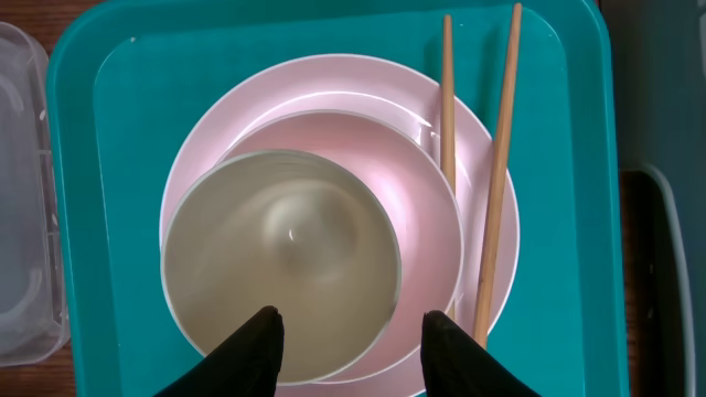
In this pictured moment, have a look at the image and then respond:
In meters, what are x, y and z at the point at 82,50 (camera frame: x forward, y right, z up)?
(0.193, -0.148, 0.081)

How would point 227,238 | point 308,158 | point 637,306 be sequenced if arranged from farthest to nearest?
point 637,306 > point 227,238 > point 308,158

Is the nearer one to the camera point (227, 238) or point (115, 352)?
point (227, 238)

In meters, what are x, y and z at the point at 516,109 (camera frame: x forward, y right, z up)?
(0.203, 0.093, 0.051)

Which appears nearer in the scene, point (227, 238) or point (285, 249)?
point (227, 238)

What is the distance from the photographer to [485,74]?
20.2cm

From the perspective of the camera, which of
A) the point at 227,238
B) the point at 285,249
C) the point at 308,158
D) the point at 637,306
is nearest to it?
the point at 308,158

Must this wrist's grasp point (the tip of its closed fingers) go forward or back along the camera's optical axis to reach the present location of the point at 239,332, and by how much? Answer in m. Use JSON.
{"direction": "back", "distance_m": 0.018}

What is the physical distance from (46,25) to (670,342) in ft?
1.29

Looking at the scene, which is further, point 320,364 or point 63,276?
point 63,276

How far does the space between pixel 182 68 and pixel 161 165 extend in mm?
57

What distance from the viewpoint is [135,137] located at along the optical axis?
204mm

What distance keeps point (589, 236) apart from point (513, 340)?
7.3cm

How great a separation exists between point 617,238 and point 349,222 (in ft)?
0.48

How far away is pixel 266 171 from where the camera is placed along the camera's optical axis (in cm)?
13.8

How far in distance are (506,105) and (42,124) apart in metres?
0.25

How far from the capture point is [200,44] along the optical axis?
7.98 inches

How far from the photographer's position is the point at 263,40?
20.2cm

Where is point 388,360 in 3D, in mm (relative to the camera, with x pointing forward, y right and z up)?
(158, 15, -71)

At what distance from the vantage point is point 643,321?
208 millimetres

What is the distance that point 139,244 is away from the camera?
20.6 cm

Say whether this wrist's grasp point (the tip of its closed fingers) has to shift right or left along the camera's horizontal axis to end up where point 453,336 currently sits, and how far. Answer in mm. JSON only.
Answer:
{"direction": "right", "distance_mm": 22}

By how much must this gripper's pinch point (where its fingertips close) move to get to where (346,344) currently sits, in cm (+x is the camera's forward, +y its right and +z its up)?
(3.0, -0.1, -1.7)

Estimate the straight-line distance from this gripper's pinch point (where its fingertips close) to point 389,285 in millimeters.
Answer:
27

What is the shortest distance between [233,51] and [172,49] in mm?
35

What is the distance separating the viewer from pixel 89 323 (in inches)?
7.81

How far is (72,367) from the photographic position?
0.21 metres
